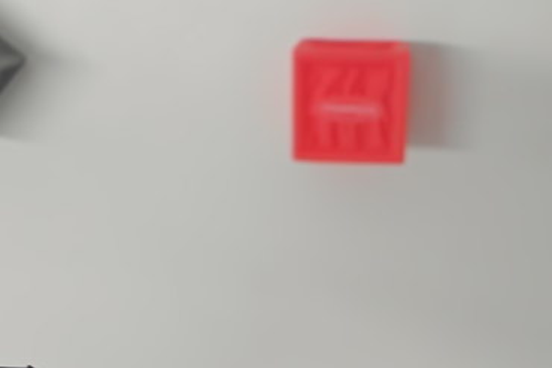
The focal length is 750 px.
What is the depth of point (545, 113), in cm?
40.5
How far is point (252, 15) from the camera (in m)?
0.392
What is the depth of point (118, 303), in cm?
43.7
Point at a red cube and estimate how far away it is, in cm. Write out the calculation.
Location: (351, 85)
Edges: (294, 100), (408, 103)
Size in the image = √((408 - 294)² + (103 - 100)²) = 114 px
Actual size ≈ 5.3 cm
Distance = focal length · actual size / size in the image = 750 · 5.3 / 114 = 34.9 cm
